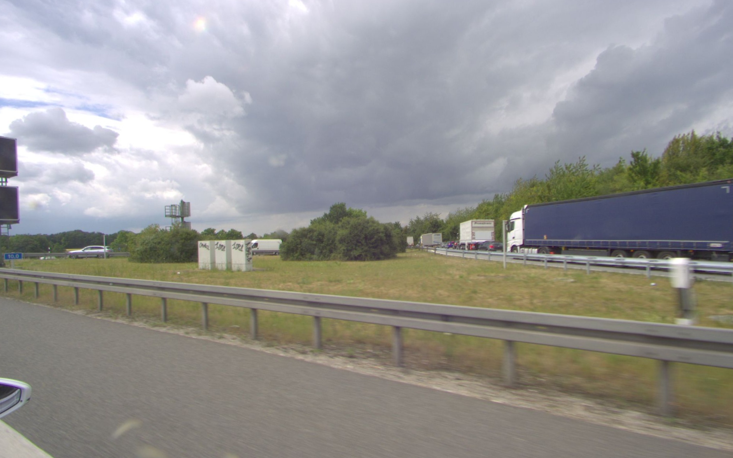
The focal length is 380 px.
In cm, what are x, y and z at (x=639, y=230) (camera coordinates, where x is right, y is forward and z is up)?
(1418, 1976, -10)

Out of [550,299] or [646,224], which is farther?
[646,224]

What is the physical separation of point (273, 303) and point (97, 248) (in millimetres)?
52713

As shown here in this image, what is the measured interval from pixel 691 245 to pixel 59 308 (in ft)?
77.1

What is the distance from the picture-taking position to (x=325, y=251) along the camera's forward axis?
3308cm

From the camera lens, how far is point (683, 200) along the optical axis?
17.7 metres

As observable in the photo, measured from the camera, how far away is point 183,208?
4559cm

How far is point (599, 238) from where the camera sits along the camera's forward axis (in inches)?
872

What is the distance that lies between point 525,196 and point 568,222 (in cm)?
2889

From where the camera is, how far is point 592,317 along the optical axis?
26.2 ft

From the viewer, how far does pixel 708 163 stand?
27.7 meters

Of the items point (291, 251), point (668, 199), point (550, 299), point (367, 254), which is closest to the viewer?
point (550, 299)

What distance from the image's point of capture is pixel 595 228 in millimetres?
22423

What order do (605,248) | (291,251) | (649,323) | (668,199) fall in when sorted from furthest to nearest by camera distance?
(291,251) → (605,248) → (668,199) → (649,323)

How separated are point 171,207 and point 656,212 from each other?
44.6 meters

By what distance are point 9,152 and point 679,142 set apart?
44.5 meters

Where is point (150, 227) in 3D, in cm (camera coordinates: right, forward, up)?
(-2058, 3647, 10)

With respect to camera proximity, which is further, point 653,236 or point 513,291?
point 653,236

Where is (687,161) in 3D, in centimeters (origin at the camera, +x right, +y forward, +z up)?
(2447, 2905, 497)

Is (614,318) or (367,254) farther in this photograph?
(367,254)

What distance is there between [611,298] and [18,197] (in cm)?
2509

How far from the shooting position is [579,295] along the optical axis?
35.0ft

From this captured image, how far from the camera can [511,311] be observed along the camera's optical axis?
28.3 feet
